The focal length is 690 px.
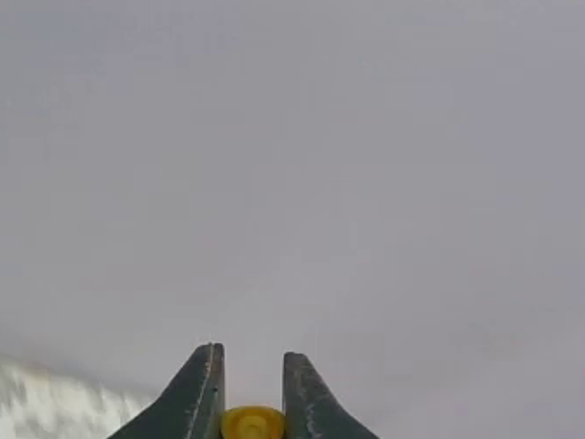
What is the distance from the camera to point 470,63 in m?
0.452

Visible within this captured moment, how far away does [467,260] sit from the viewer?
66.9 centimetres

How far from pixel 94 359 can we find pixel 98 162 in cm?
25.2

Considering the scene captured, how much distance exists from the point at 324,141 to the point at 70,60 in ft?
0.589

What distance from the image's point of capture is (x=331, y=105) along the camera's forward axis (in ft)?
1.455

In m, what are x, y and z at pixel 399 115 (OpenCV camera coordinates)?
(0.071, -0.069, 0.471)

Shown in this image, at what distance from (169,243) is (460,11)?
0.252 m

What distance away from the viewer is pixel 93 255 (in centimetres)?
49.1

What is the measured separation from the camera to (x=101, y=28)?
0.350 m

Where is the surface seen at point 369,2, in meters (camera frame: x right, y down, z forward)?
(0.042, -0.118, 0.389)

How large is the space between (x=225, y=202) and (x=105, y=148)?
105 millimetres

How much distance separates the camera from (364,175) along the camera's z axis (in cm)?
51.2

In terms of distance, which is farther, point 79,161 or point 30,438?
point 30,438

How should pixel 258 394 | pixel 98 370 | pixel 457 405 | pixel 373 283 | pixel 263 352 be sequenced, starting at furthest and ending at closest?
pixel 457 405
pixel 258 394
pixel 263 352
pixel 373 283
pixel 98 370

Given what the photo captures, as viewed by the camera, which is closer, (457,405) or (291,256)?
(291,256)

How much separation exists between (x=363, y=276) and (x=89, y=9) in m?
0.372

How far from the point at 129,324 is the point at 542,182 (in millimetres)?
373

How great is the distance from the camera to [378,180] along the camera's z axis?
1.719 ft

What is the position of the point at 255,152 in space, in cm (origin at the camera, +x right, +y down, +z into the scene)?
(-2.5, -4.3, 45.7)

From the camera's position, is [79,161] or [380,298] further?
[380,298]

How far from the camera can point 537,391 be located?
88.3 cm

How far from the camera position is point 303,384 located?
0.118m

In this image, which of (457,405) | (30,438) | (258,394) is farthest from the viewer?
(457,405)
